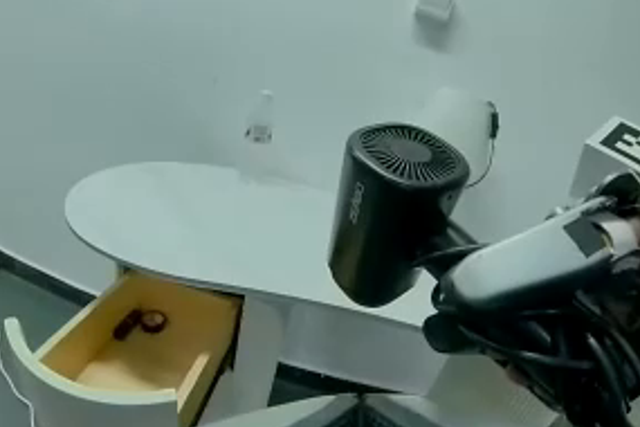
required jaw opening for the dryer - 66 millimeters
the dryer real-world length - 116 millimeters
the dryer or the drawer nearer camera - the dryer
